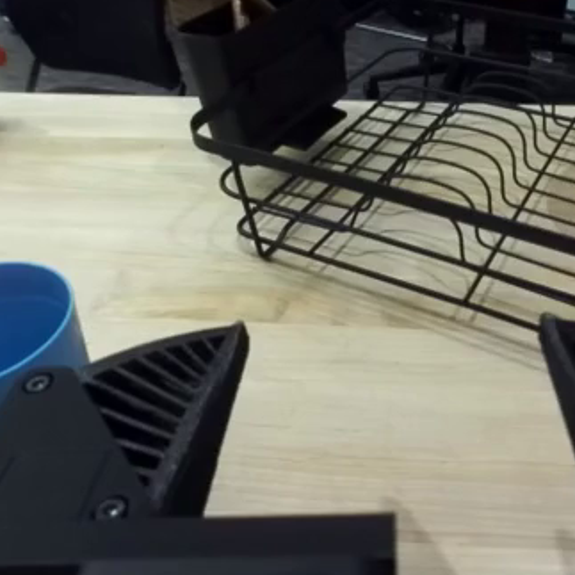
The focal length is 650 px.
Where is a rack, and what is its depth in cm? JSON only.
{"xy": [445, 184], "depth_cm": 50.7}
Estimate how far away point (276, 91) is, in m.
0.487
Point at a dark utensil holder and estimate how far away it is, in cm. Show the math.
Position in the image: (276, 59)
Edge pixels: (262, 19), (303, 148)
Size in the image = √((303 − 262)² + (148 − 19)²) = 135 px
Real size ≈ 10.0 cm
Depth = focal length × real size / size in the image = 650 × 10.0 / 135 = 48.1 cm
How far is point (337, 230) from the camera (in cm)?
44.1
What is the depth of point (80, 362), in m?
0.283
